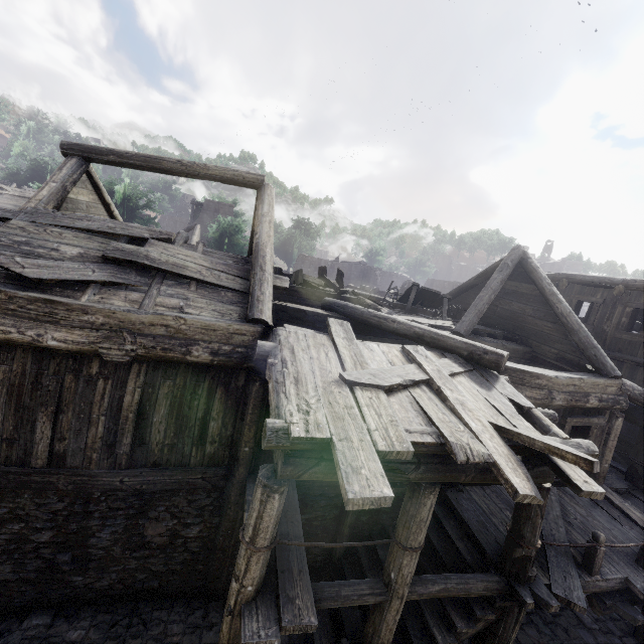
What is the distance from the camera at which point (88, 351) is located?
5.15 meters

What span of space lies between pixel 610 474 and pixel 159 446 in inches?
509

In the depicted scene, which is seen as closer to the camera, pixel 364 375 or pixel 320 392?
pixel 320 392

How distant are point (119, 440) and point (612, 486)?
1261 centimetres

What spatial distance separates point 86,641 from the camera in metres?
5.70

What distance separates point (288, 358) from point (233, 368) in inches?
52.3

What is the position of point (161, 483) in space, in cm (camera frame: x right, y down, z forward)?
(-295, 297, 592)

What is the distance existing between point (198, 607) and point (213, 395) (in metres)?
4.54

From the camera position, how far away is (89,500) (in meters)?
5.68

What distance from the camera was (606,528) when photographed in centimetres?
739

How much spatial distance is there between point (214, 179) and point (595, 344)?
11361mm

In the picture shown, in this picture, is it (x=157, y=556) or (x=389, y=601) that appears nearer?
(x=389, y=601)

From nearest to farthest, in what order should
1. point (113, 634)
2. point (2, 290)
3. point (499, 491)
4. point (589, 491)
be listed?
point (589, 491), point (2, 290), point (113, 634), point (499, 491)

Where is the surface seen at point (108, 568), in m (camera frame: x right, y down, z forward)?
(-4.06, 4.67, 6.12)

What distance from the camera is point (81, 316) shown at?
16.7 ft

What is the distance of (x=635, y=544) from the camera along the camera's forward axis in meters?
6.33

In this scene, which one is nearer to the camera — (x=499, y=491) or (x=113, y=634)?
(x=113, y=634)

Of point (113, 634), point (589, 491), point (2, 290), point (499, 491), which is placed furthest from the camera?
point (499, 491)

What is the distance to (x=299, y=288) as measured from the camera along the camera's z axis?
485 inches

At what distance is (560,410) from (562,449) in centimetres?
516

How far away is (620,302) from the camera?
12.6 m

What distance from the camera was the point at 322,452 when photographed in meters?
4.07

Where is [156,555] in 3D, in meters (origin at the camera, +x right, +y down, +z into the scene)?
(-3.22, 4.55, 6.27)
